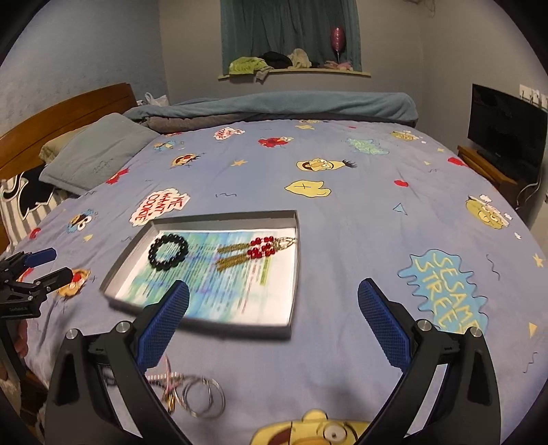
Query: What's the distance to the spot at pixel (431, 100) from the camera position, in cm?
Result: About 142.4 cm
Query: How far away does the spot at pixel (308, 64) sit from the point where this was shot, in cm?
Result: About 178.8 cm
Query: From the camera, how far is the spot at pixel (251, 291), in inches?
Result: About 10.2 in
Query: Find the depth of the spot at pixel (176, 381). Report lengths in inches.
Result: About 6.5 in
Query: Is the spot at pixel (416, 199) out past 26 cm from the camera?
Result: Yes
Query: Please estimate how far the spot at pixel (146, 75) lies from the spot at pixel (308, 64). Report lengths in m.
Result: About 1.717 m
